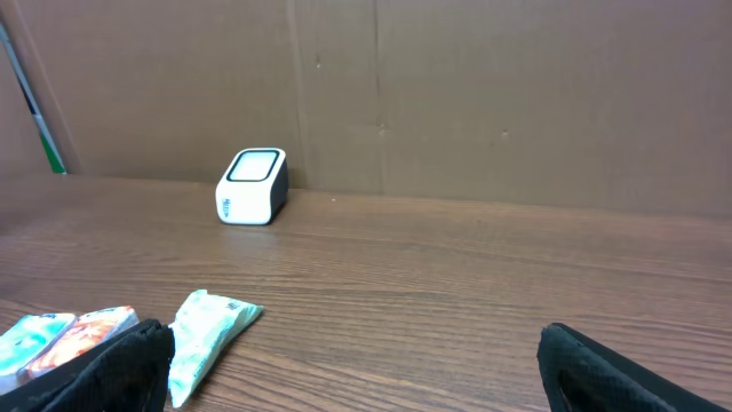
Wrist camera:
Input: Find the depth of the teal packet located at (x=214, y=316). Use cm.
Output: Estimated at 34.7 cm.
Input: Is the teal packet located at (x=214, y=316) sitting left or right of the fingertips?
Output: Confirmed: left.
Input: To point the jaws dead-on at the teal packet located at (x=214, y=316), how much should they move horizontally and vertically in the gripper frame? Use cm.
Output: It's 14.0 cm to the left and 16.9 cm down in the gripper's frame.
